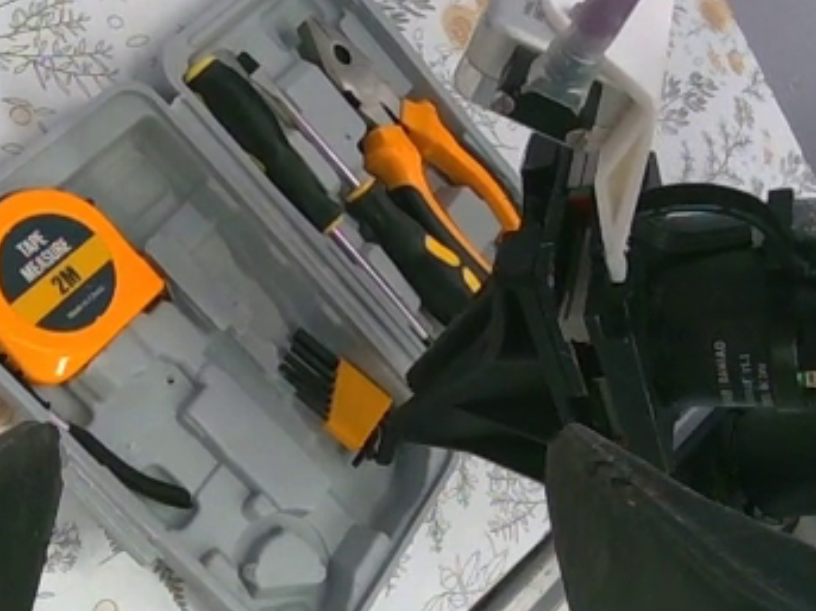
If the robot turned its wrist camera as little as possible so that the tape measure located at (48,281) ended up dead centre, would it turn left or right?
Left
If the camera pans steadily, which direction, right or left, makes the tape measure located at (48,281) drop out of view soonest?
Right
